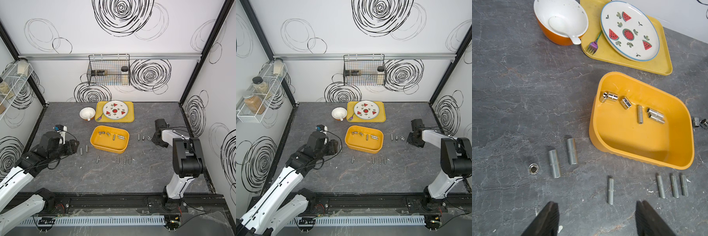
**In which lateral direction, left or right, does the storage box at (638, 144) sit relative to the gripper?**
I'm going with right.

**How much reach is still needed along the approach axis to get level with the storage box at (638, 144)?**
23.4 cm from the fingertips.

